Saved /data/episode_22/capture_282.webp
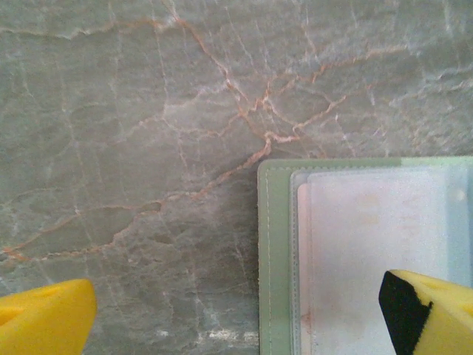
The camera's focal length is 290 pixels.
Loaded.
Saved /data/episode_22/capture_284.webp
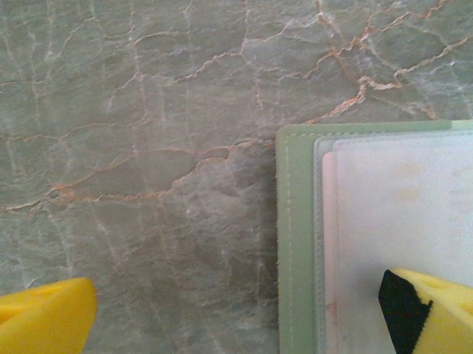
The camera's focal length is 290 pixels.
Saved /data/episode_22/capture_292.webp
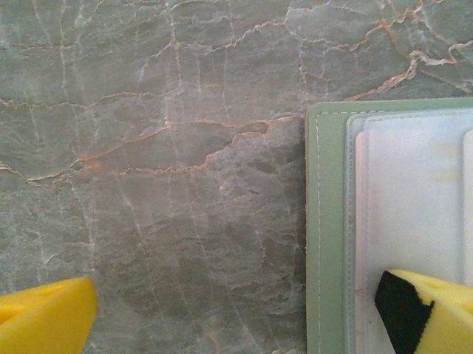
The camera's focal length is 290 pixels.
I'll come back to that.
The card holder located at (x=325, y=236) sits 9.6 cm from the camera.
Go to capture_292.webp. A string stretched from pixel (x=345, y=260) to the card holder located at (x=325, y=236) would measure 1.0 cm.
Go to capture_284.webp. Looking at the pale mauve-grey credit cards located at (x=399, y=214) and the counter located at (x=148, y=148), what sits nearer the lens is the pale mauve-grey credit cards.
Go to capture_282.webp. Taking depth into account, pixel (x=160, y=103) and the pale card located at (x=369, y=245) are 10.3 cm apart.
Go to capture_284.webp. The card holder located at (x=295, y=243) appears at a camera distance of 10.7 cm.
